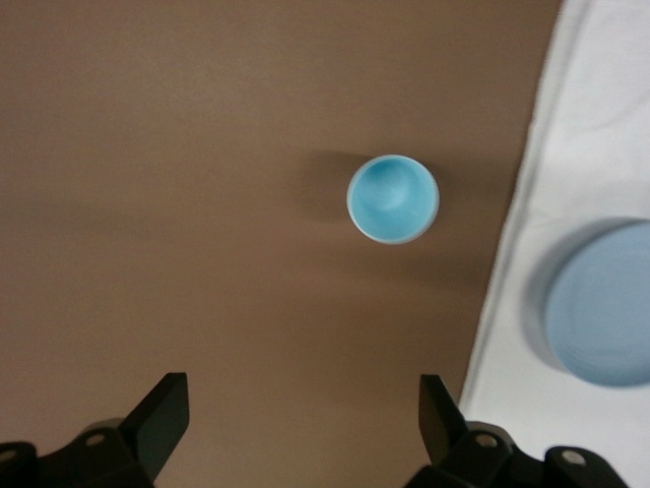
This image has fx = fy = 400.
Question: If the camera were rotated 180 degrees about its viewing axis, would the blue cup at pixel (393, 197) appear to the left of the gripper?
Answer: Yes.

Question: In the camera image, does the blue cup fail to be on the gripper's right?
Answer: No.

